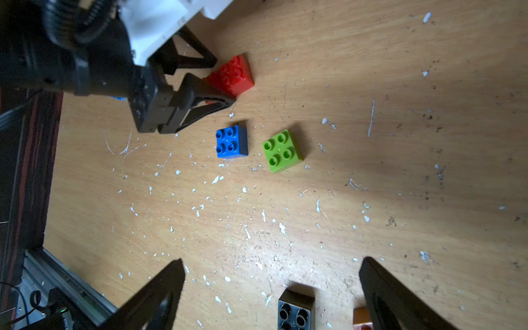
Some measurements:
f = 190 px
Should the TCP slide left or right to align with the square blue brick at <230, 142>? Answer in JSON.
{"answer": "left"}
